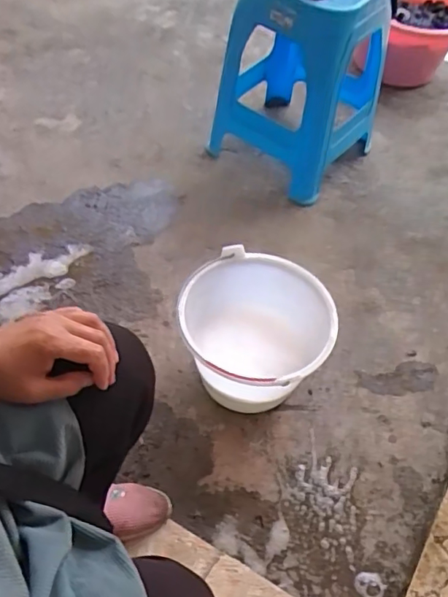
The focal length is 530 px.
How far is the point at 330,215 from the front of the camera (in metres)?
1.389

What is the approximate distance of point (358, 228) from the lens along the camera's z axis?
1356mm

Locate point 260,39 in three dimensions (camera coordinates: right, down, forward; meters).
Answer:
(0.122, -0.796, 1.786)

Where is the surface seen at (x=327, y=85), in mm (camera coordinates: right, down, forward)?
(245, -486, 1301)

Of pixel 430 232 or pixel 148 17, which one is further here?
pixel 148 17

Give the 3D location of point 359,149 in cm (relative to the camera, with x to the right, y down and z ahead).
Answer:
(38.3, -40.6, 153.2)

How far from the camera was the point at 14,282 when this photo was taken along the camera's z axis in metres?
1.220

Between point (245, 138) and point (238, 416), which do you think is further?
point (245, 138)

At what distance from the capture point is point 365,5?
46.15 inches

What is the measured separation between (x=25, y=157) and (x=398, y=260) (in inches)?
39.09

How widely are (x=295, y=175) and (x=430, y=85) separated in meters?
0.655

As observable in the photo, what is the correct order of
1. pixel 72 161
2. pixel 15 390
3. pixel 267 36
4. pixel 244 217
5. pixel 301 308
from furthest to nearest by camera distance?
pixel 267 36 → pixel 72 161 → pixel 244 217 → pixel 301 308 → pixel 15 390

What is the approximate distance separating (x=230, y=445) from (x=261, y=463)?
0.223 ft

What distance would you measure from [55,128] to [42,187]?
0.242 m

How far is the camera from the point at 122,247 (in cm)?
128.0

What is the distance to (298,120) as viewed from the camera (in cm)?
171.3

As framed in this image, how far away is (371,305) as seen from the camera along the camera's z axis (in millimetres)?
1231

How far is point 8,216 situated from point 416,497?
3.652ft

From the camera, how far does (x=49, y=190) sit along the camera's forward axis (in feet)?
4.626

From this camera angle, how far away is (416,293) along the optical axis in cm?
124.7

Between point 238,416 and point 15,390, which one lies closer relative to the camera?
point 15,390

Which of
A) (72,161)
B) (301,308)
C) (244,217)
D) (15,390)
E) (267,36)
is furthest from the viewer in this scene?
(267,36)

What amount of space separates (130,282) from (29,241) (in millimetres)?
261
